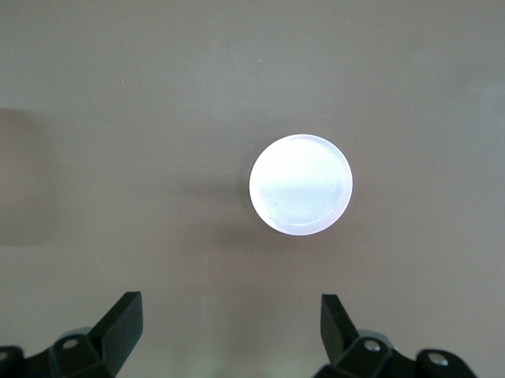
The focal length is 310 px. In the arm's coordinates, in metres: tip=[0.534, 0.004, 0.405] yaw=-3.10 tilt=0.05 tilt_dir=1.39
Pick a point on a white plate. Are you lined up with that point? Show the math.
White plate: pixel (301, 183)
Where the gripper would land: (248, 186)
Error right in the image ≈ 0.095 m
Error up in the image ≈ 0.005 m
Image right, in the arm's axes = (cos(yaw), sin(yaw)) = (cos(-3.10), sin(-3.10)) = (-0.999, -0.042)
Image up, in the arm's axes = (-sin(yaw), cos(yaw)) = (0.042, -0.999)
Move = error right × image right + error up × image up = 0.095 × (-0.999, -0.042) + 0.005 × (0.042, -0.999) = (-0.095, -0.009) m
Target = tip + move = (0.534, 0.004) + (-0.095, -0.009) = (0.439, -0.005) m
Distance to move = √((-0.095)² + (-0.009)²) = 0.095 m
Lined up (within 0.02 m)? 0.095 ≥ 0.02, so no
